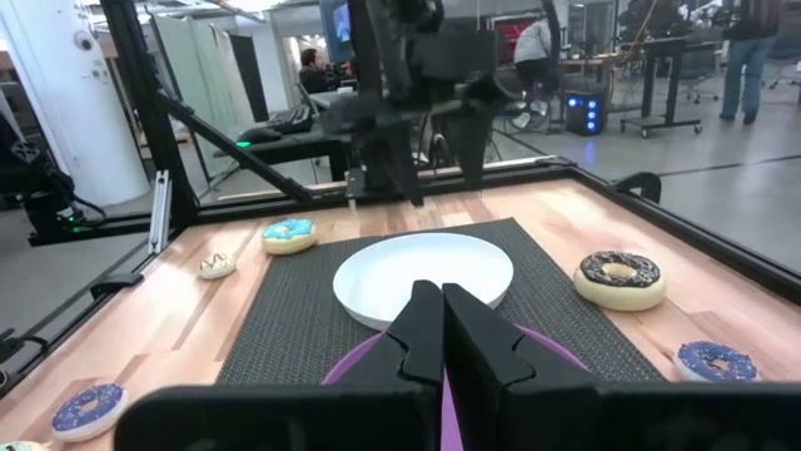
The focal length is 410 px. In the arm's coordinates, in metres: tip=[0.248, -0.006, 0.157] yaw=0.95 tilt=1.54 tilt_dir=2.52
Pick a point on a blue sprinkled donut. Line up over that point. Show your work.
Blue sprinkled donut: pixel (88, 414)
Going straight down, the gripper lands: below the picture
Offset right in the picture ≈ -0.265 m
Offset up in the picture ≈ 0.139 m
Picture right, in the arm's axes = (cos(yaw), sin(yaw)) = (cos(0.95), sin(0.95)) = (0.582, 0.813)
Picture up, in the arm's axes = (-sin(yaw), cos(yaw)) = (-0.813, 0.582)
Move = offset right × picture right + offset up × picture up = -0.265 × (0.582, 0.813) + 0.139 × (-0.813, 0.582) = (-0.267, -0.135) m
New position = tip + move = (0.248, -0.006) + (-0.267, -0.135) = (-0.019, -0.141) m
Length of the move = √((-0.267)² + (-0.135)²) = 0.299 m
Already lined up (within 0.02 m)? 0.299 ≥ 0.02, so no
